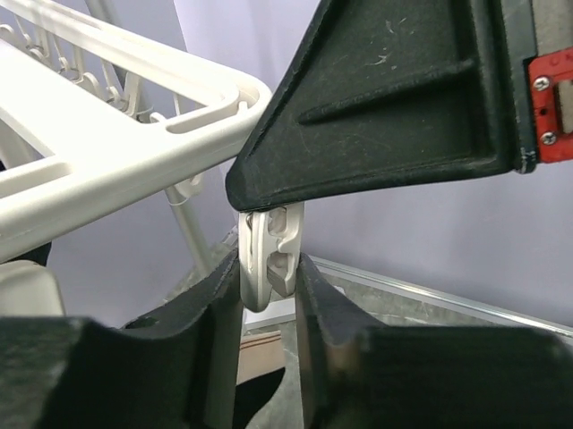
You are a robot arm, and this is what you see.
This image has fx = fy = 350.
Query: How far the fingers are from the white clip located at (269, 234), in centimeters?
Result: It's 3.3 centimeters.
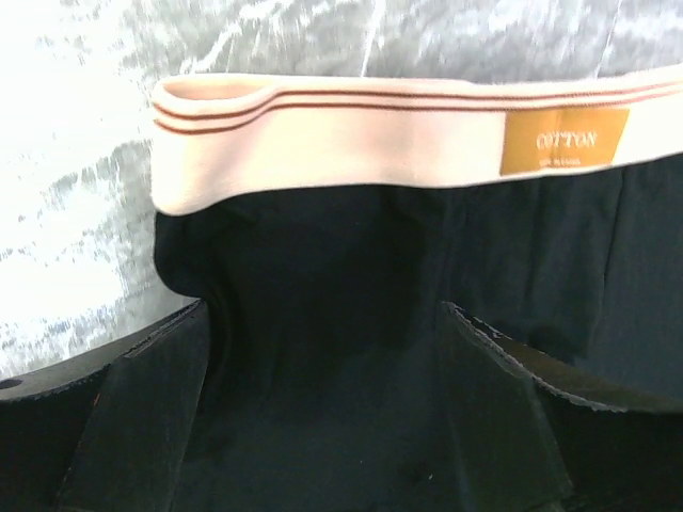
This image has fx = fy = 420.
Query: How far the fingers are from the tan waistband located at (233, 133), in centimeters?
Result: It's 6.6 centimeters.
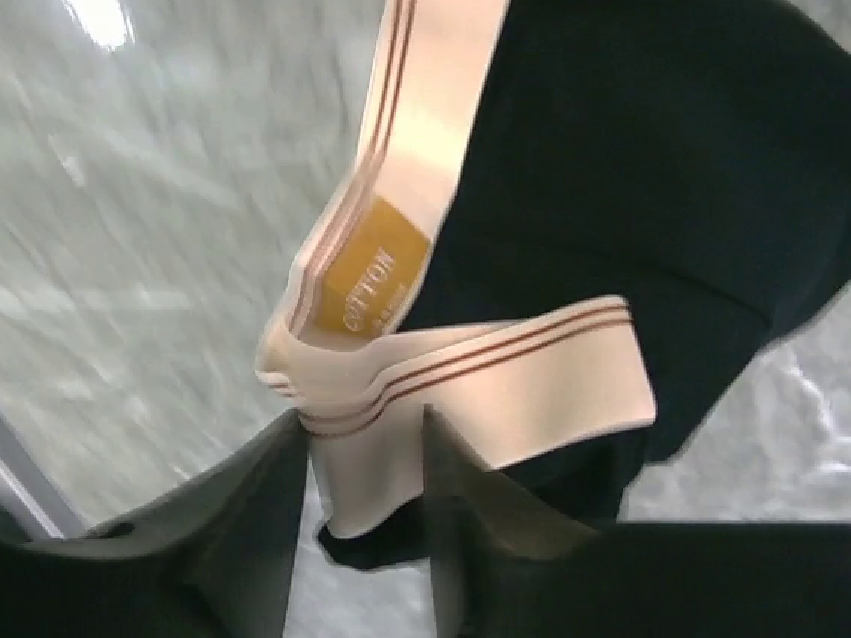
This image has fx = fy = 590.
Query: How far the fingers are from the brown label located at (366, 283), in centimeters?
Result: It's 3.8 centimeters.
